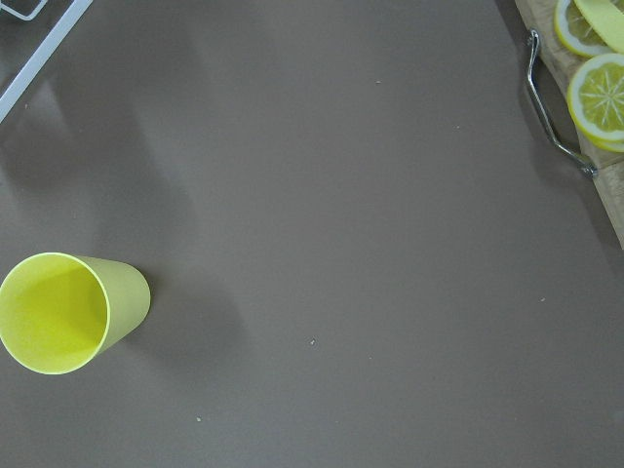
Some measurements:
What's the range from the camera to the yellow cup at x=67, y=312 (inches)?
13.5
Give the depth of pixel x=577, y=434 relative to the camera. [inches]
13.1
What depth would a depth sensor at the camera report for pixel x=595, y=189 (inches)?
13.2
